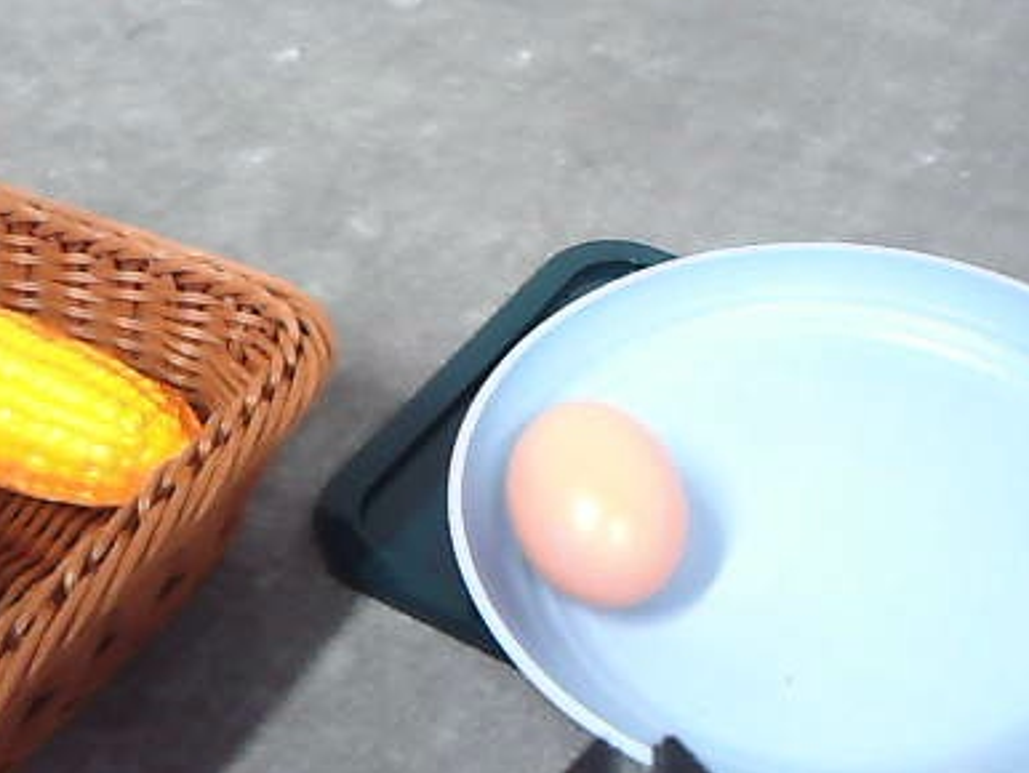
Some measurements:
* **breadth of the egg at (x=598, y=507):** 5.1 centimeters
